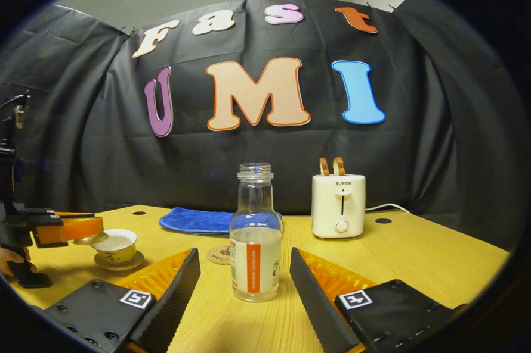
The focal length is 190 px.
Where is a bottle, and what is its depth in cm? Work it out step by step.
Position in the image: (255, 221)
Opposite edges: (229, 232), (281, 232)
Apparent span = 281 - 229 = 52 px
Real span ≈ 5.4 cm
Distance from the camera = focal length · real span / apparent span = 190 · 5.4 / 52 = 19.7 cm
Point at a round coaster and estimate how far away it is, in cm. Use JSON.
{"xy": [218, 254], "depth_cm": 32.7}
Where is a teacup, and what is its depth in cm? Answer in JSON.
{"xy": [117, 249], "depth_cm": 21.2}
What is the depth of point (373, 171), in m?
0.54
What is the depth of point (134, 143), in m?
0.77
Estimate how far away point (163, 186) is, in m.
0.74
